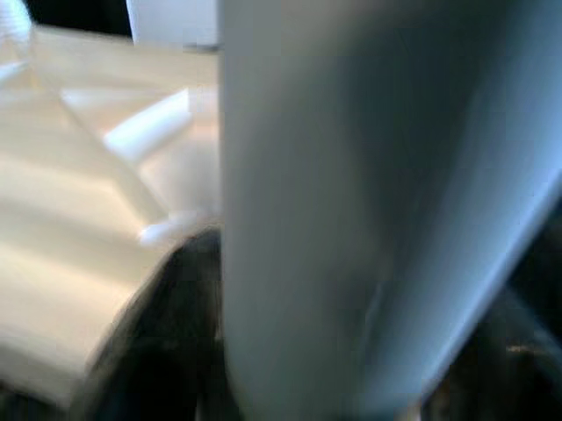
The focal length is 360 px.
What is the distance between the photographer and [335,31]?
3.9 centimetres

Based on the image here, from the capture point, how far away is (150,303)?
0.06 m

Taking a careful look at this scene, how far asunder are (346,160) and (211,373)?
4.3cm

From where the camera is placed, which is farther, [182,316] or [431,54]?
[182,316]

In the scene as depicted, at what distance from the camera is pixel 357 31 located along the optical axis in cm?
3.7

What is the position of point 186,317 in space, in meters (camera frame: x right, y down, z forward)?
(-0.016, 0.019, 0.060)

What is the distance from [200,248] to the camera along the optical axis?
0.227ft

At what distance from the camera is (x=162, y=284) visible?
0.06 metres

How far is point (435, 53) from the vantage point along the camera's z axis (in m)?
0.04

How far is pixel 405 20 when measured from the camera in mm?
36

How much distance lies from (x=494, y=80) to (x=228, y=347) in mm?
55

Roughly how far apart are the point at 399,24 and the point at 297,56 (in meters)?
0.01

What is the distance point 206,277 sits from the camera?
0.07 metres

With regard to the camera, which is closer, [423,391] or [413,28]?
[413,28]

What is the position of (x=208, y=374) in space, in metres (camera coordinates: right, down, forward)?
(-0.012, 0.030, 0.061)

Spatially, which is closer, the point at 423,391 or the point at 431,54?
the point at 431,54

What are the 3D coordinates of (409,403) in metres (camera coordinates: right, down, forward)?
(0.021, 0.033, 0.059)

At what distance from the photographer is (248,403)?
2.43 inches

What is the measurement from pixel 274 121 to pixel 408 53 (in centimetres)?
2.0
